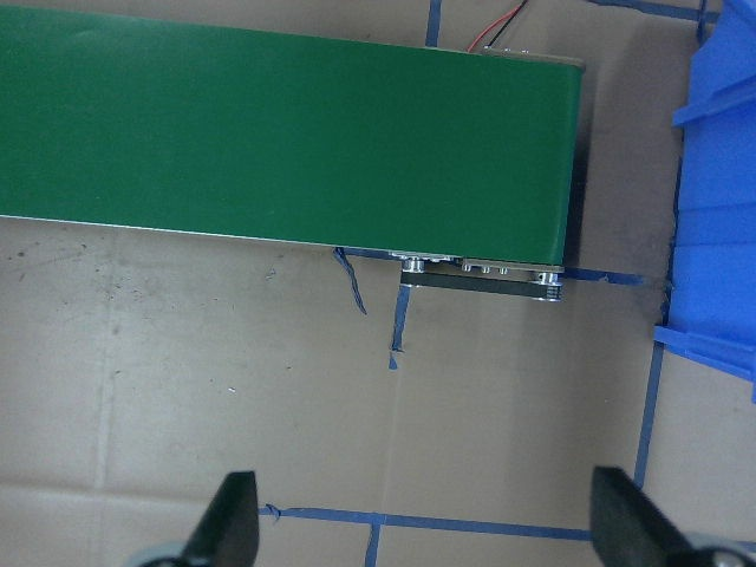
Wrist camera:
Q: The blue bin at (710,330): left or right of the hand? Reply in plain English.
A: Going by the photo, right.
